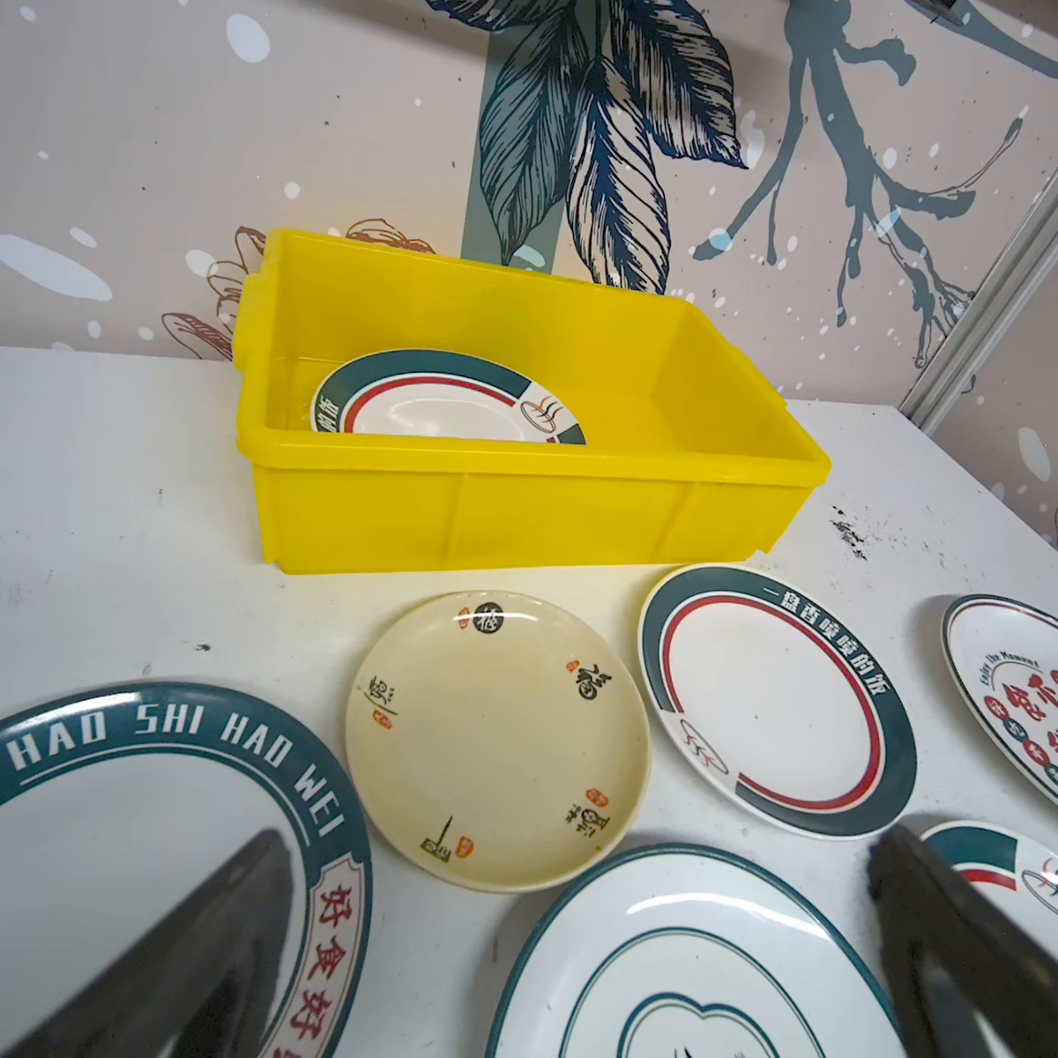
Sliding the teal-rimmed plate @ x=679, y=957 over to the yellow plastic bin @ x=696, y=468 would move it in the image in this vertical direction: up.
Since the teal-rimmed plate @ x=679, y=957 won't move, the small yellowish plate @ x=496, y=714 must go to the right in the image to meet it.
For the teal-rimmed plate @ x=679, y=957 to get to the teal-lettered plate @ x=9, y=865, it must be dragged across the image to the left.
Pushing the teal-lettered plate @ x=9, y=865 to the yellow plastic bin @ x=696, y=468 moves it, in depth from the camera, farther
